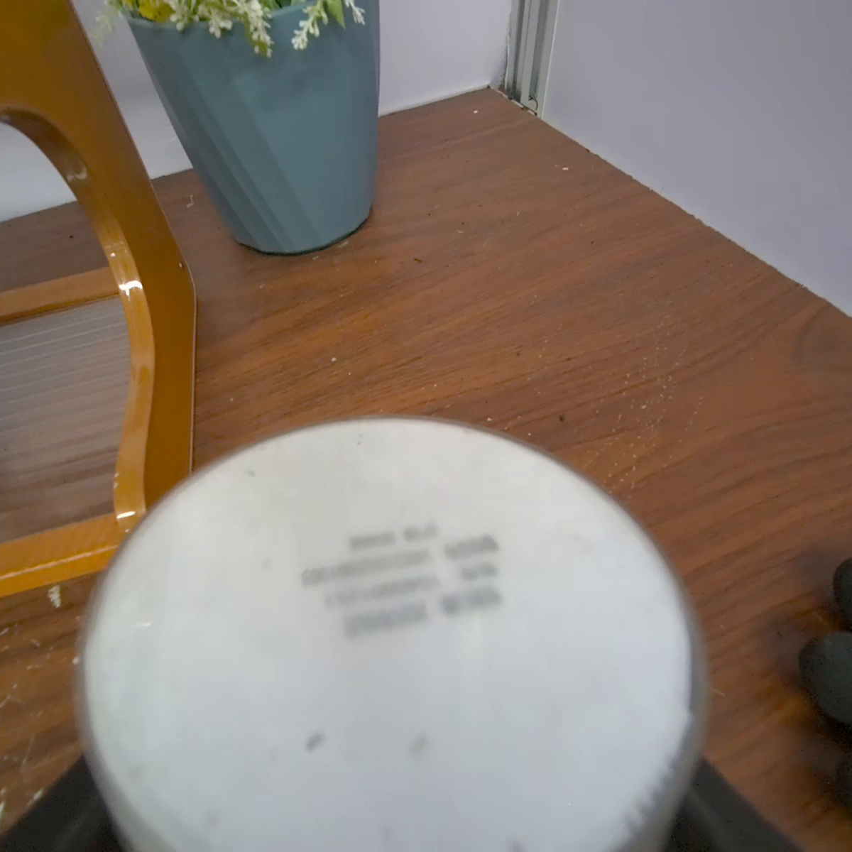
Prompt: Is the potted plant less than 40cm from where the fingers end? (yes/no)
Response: Yes

